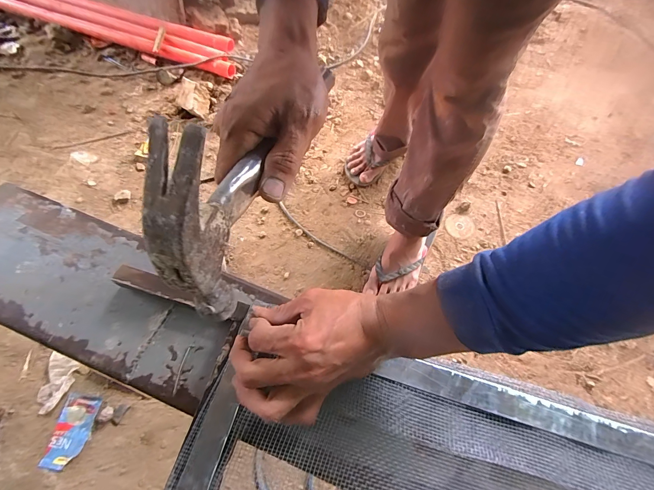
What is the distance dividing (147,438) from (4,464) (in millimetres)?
277

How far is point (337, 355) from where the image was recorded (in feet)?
0.869

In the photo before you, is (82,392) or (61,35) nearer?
(82,392)

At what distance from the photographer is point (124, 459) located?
2.014 ft

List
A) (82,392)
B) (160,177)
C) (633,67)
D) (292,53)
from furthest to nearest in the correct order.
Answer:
(633,67) > (82,392) > (292,53) > (160,177)

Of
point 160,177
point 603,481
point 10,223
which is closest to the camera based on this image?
point 160,177

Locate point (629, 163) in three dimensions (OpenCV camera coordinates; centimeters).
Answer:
(88.8, -23.8, 93.3)

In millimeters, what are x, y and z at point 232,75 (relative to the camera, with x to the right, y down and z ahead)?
(-316, -565, 1046)

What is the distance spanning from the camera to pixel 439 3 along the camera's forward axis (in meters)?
0.467

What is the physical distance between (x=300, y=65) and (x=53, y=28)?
1443 millimetres

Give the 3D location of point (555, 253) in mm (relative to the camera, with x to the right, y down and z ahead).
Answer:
(135, 5, 187)

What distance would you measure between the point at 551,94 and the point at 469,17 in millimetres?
868

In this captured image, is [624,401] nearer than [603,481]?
No

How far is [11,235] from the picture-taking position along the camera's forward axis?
1.249 feet

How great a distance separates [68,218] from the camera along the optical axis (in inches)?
15.67

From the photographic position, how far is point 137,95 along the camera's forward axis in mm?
1038

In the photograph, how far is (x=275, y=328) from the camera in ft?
0.893

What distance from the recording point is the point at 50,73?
1062mm

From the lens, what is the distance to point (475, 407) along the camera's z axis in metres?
0.306

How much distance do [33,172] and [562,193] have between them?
1512mm

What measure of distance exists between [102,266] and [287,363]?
27.3cm

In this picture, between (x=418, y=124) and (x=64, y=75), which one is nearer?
(x=418, y=124)

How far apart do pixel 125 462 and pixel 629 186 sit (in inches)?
33.65
